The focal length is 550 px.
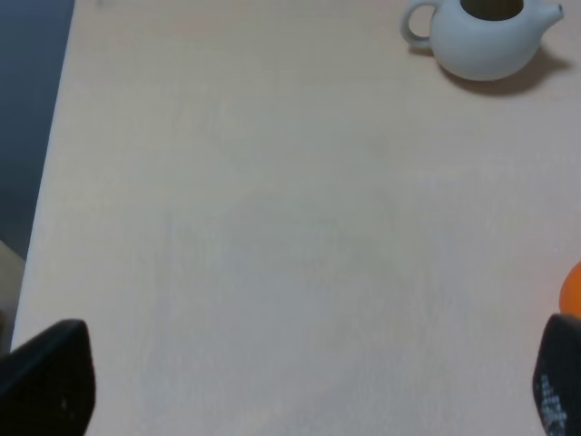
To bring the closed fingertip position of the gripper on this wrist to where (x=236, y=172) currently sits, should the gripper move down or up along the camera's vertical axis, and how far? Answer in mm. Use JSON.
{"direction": "up", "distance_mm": 66}

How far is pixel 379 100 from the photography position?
1.422 ft

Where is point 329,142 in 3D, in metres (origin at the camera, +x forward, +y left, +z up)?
(0.415, -0.026, 0.060)

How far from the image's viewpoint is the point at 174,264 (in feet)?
1.22

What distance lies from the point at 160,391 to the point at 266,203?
0.14 metres

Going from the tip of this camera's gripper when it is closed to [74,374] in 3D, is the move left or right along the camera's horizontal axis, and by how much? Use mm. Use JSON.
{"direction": "left", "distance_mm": 48}

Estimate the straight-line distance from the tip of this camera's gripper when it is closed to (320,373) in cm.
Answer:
21.9

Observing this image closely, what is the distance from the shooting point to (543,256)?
1.197 ft

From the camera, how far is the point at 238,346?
0.34m

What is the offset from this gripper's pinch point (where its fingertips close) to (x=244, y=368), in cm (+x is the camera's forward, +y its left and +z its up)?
(21.3, 3.5, -6.0)

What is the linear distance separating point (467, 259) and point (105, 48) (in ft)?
1.11

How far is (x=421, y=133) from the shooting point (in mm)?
417

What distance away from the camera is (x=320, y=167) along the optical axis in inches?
15.93

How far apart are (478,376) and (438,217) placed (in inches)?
4.27

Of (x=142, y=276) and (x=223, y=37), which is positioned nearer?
(x=142, y=276)

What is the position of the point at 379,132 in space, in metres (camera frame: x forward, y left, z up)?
(0.419, -0.064, 0.068)

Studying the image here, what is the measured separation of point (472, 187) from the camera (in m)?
0.39

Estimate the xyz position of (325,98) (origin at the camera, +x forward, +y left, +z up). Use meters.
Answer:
(0.436, -0.024, 0.097)

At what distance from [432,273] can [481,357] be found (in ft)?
0.19

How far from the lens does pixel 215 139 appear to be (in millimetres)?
421

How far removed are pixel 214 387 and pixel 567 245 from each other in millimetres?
246

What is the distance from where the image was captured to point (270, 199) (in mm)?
394

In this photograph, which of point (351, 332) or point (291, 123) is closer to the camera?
point (351, 332)

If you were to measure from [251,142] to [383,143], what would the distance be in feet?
0.33
